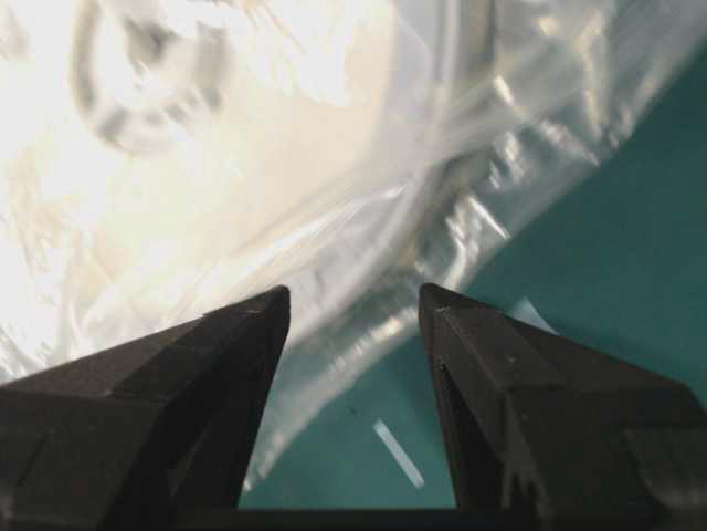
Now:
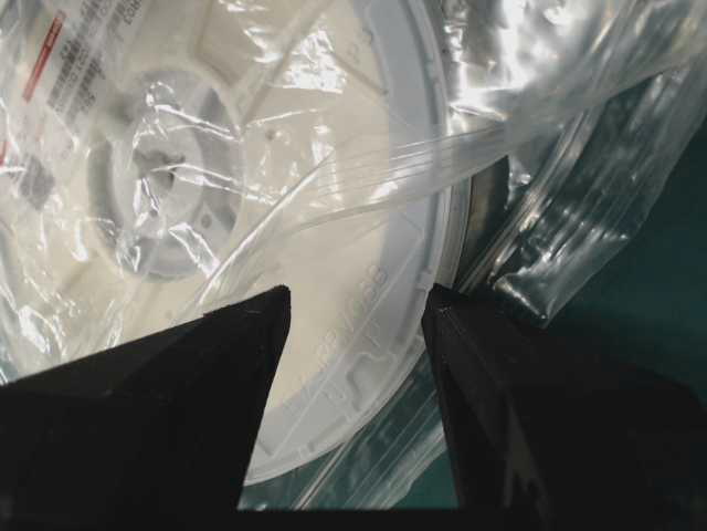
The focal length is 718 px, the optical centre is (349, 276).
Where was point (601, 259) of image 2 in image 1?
[567, 185]
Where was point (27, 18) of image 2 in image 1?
out of view
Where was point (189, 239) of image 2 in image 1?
[169, 115]
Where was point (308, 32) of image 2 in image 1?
out of view
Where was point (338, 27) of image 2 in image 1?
out of view
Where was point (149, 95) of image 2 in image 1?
out of view
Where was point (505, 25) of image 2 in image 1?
out of view
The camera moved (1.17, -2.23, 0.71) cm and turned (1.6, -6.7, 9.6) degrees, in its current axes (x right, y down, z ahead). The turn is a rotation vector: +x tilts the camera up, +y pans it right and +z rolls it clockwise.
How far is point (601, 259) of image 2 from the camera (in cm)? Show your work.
In image 1: (567, 185)
Lens distortion: small
With the camera's turn undone = (567, 185) rotated by (-1.6, 6.7, -9.6) degrees = (643, 158)
Parallax in y = 158 - 259 = -101 px
Pixels from centre = 158 - 276 = -118 px
Depth = (focal length × move down - pixels from centre × move ahead) / parallax = (718 × (-2.23) - (-118) × 0.71) / (-101) = (-1601.14 - (-83.78)) / (-101) = -1517.36 / (-101) = 15.0 cm
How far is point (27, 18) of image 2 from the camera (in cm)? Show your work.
In image 1: out of view, so can't triangulate
Depth by eye ≈ 22.9 cm
